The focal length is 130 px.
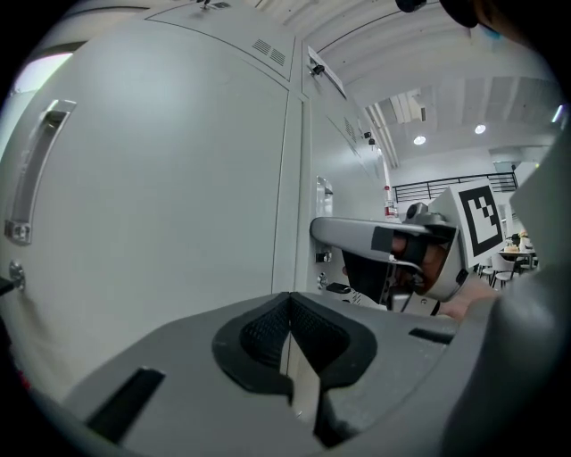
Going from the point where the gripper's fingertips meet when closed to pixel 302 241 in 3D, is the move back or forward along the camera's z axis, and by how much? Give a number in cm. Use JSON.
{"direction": "forward", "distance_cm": 4.1}

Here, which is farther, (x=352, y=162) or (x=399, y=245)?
(x=352, y=162)

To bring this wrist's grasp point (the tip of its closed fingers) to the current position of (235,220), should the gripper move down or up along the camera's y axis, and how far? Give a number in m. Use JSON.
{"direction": "up", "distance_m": 0.060}

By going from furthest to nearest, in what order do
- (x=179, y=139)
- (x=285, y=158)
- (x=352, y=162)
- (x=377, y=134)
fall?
(x=377, y=134)
(x=352, y=162)
(x=285, y=158)
(x=179, y=139)

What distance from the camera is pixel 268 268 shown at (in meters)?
0.121

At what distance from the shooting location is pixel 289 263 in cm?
13.8

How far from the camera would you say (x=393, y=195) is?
5.077 metres

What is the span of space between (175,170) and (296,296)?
0.128 metres

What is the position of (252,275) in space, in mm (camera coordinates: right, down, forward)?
(-29, 40, 109)

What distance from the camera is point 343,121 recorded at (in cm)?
29.4

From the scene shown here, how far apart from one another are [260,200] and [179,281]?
0.292 ft

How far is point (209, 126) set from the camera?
86mm

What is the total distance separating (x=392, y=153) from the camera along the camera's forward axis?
4478mm

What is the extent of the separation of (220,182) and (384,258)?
0.141m

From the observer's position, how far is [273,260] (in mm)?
125

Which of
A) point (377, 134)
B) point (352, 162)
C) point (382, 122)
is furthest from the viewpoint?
point (377, 134)

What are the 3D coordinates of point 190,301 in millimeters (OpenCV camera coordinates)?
(-66, 51, 75)

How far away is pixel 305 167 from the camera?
0.164m

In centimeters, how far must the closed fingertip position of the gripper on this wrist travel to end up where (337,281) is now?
12.2

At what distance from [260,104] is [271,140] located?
0.049 metres

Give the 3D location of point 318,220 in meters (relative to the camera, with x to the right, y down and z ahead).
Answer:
(0.031, -0.008, 0.129)

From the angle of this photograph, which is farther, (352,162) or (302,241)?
(352,162)

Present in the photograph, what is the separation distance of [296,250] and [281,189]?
2.66 inches

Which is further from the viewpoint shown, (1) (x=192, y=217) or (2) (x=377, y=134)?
(2) (x=377, y=134)

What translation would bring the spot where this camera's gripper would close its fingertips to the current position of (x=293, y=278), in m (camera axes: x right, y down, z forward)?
(-0.001, 0.001, 0.030)

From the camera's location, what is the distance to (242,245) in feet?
0.344

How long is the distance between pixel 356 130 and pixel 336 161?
0.929 ft
